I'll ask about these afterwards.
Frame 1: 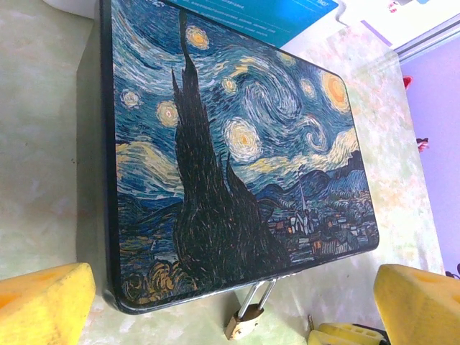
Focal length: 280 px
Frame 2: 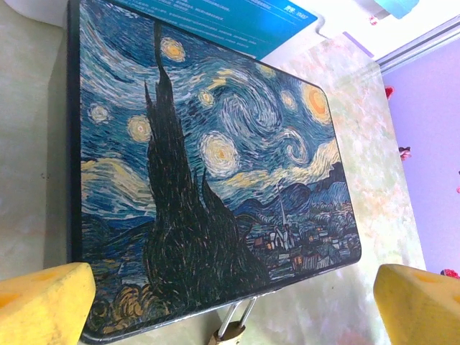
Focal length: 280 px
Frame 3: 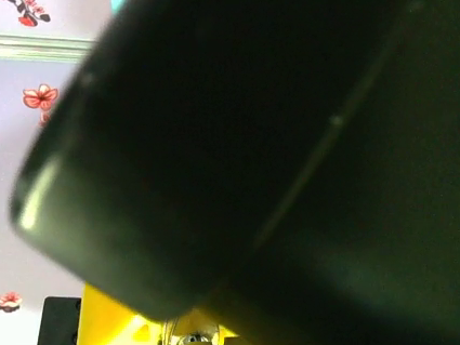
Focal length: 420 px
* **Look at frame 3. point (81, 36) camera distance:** 85 cm.
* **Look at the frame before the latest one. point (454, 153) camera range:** 62 cm.
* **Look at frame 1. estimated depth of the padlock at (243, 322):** 23 cm.
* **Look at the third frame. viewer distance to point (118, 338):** 11 cm.
